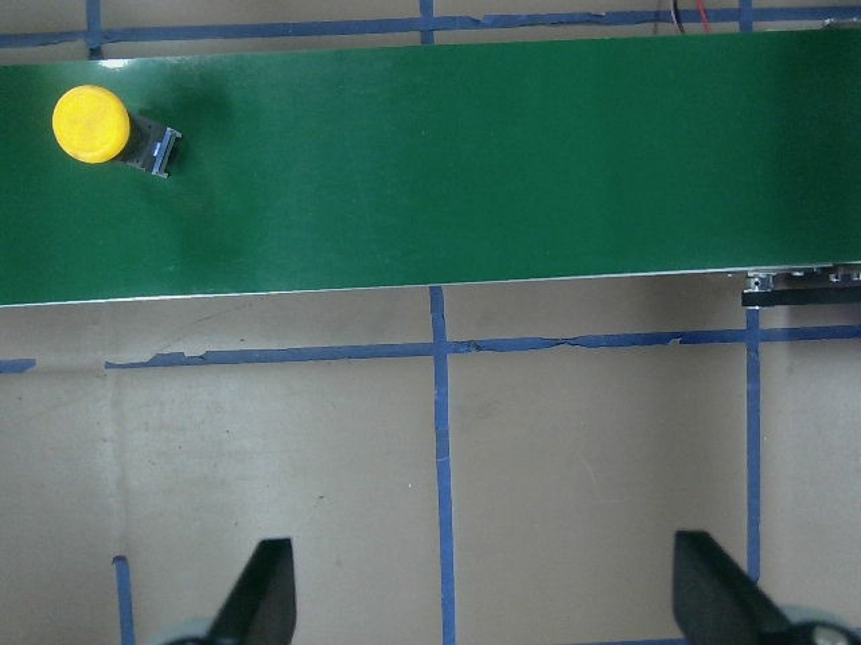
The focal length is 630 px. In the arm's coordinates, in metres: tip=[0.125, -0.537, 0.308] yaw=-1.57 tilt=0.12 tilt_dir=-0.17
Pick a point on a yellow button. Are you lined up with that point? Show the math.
Yellow button: pixel (90, 121)
Spot straight below the gripper: (442, 403)
Error right in the image: about -0.191 m
Error up in the image: about 0.174 m
Image right, in the arm's axes = (cos(yaw), sin(yaw)) = (cos(-1.57), sin(-1.57)) = (0.001, -1.000)
Image up, in the arm's axes = (-sin(yaw), cos(yaw)) = (1.000, 0.001)
Move = error right * image right + error up * image up = -0.191 * (0.001, -1.000) + 0.174 * (1.000, 0.001) = (0.174, 0.191) m
New position = tip + move = (0.125, -0.537) + (0.174, 0.191) = (0.299, -0.346) m
Distance to move = sqrt(0.174^2 + 0.191^2) = 0.258 m
Lined up (within 0.02 m)? 0.258 >= 0.02, so no
